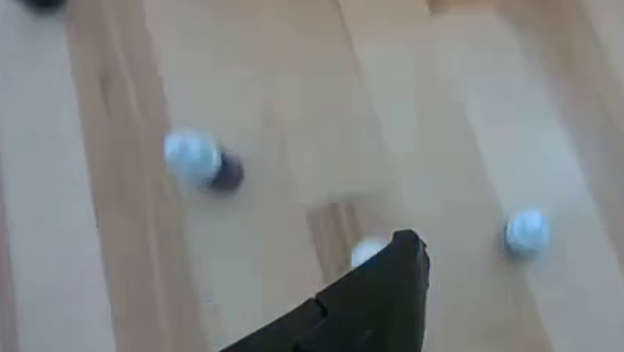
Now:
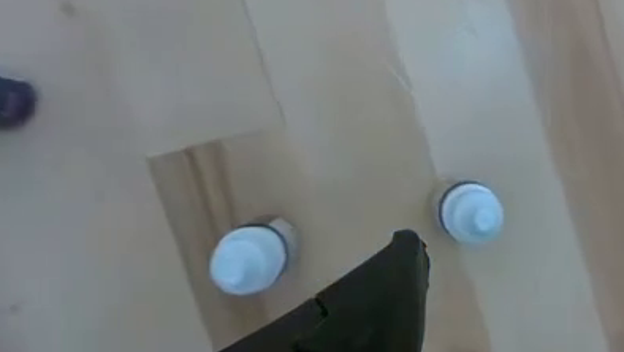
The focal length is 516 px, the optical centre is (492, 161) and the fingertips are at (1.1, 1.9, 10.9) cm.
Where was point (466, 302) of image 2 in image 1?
[530, 315]
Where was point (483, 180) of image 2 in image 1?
[537, 215]
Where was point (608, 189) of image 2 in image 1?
out of view
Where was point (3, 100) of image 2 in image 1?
[231, 170]
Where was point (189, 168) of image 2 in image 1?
[331, 214]
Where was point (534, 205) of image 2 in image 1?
[578, 233]
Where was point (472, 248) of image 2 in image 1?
[532, 268]
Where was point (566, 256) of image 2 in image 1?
[609, 275]
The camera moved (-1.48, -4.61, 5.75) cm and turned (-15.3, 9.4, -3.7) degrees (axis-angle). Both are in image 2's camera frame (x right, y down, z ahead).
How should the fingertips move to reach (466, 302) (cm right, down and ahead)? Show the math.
Same point in image 1: (530, 315)
Lens distortion: small
With the camera's turn undone = (530, 315) rotated by (15.3, -9.4, 3.7) degrees = (440, 172)
Parallax in y = 172 - 302 = -130 px
Pixels from centre = 172 - 161 = 11 px
Depth = (focal length * move down - pixels from centre * move ahead) / parallax = (516 * (-4.61) - 11 * 5.75) / (-130) = (-2378.76 - 63.25) / (-130) = -2442.01 / (-130) = 18.8 cm
Right of the camera = (x - centre x) * depth / focal length = (466 - 492) * 18.8 / 516 = -0.9 cm
Down from the camera = (y - centre y) * depth / focal length = (302 - 161) * 18.8 / 516 = 5.1 cm
From the fingertips = (right, down, depth) - fingertips = (-0.9, 5.1, 18.8) - (1.1, 1.9, 10.9) = (-2.0, 3.2, 7.9) cm
Is that point where the fingertips would close? no
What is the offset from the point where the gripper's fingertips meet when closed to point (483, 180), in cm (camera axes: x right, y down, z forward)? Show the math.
Same point in image 1: (537, 215)
Lens distortion: small
With the camera's turn undone = (537, 215) rotated by (15.3, -9.4, 3.7) degrees = (453, 76)
Parallax in y = 76 - 180 = -104 px
Pixels from centre = 76 - 161 = -85 px
Depth = (focal length * move down - pixels from centre * move ahead) / parallax = (516 * (-4.61) - (-85) * 5.75) / (-104) = (-2378.76 - (-488.75)) / (-104) = -1890.01 / (-104) = 18.2 cm
Right of the camera = (x - centre x) * depth / focal length = (483 - 492) * 18.2 / 516 = -0.3 cm
Down from the camera = (y - centre y) * depth / focal length = (180 - 161) * 18.2 / 516 = 0.7 cm
From the fingertips = (right, down, depth) - fingertips = (-0.3, 0.7, 18.2) - (1.1, 1.9, 10.9) = (-1.4, -1.2, 7.3) cm
Is that point where the fingertips would close? no
